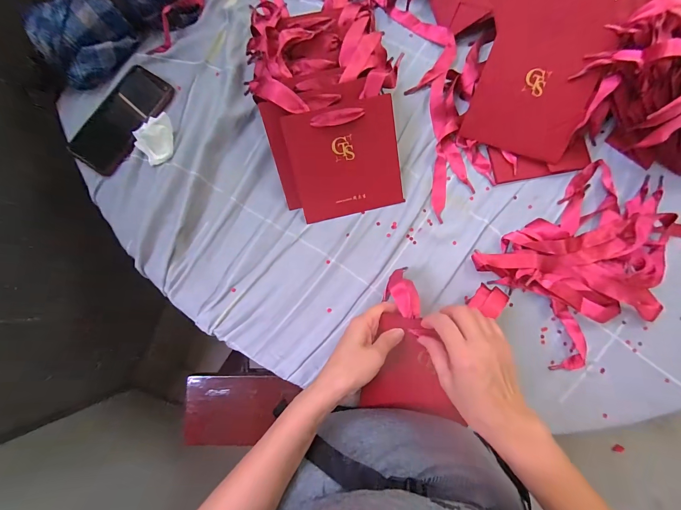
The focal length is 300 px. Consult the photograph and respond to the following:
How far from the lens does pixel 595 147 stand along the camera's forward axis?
0.43 metres

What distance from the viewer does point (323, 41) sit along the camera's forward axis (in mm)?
396

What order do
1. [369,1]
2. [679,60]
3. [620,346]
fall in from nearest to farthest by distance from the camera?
[679,60]
[620,346]
[369,1]

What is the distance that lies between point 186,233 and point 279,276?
0.464 ft

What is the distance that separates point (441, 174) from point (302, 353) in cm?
31.5

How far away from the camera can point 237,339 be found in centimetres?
40.3

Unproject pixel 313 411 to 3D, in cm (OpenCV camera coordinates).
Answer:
(-2.6, 15.3, 29.3)

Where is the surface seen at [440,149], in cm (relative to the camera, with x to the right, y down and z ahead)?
(14.3, -15.1, 43.0)

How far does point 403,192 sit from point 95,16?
1.603ft

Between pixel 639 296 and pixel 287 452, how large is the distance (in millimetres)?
471

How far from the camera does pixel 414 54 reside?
0.47m

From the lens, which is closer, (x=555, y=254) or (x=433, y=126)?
(x=555, y=254)

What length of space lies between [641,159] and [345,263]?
43.8 centimetres

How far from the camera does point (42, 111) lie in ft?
1.42

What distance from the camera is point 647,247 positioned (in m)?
0.41

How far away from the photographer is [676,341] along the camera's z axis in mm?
394

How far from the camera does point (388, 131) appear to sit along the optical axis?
38.4cm

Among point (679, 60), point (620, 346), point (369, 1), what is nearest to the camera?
point (679, 60)

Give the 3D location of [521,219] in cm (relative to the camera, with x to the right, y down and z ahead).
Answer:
(25.2, -4.9, 41.8)

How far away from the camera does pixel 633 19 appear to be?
0.36m

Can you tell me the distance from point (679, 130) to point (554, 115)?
13.9cm

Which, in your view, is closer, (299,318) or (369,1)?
(299,318)

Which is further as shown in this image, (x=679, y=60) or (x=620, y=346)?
(x=620, y=346)
